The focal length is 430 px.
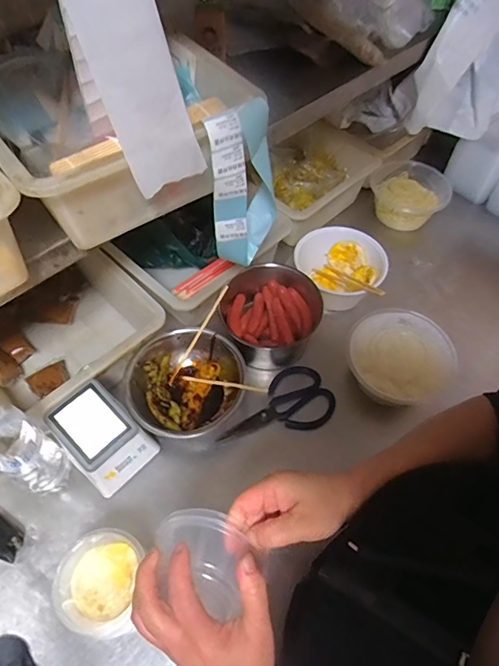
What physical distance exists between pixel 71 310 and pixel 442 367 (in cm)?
65.0

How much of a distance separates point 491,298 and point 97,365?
0.75 m

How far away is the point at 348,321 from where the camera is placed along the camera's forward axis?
34.09 inches

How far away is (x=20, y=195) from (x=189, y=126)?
169 millimetres

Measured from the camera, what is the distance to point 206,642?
1.064 ft

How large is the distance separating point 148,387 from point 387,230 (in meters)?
0.64

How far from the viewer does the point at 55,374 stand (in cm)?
70.9

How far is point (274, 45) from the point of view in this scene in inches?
29.95

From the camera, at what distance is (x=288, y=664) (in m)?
0.34

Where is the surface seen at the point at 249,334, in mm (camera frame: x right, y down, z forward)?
(0, 2, 739)

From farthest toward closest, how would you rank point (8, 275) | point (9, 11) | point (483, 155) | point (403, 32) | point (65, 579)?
point (483, 155) > point (403, 32) > point (9, 11) > point (65, 579) > point (8, 275)

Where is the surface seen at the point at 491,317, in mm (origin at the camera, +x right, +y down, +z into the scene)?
(467, -31, 822)

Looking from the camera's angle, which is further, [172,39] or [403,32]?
[403,32]

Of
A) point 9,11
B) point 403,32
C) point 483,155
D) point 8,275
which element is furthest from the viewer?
point 483,155

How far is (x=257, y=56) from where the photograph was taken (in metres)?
0.79

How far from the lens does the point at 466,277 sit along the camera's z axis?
2.902 feet

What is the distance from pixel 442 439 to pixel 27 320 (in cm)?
69.6

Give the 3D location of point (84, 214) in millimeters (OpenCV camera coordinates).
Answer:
(-171, -122, 451)

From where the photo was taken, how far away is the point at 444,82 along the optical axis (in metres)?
0.85

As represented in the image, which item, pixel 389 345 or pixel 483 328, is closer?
pixel 389 345

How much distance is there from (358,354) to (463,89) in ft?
2.00

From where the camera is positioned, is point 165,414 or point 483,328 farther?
point 483,328

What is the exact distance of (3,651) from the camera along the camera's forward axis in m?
0.53
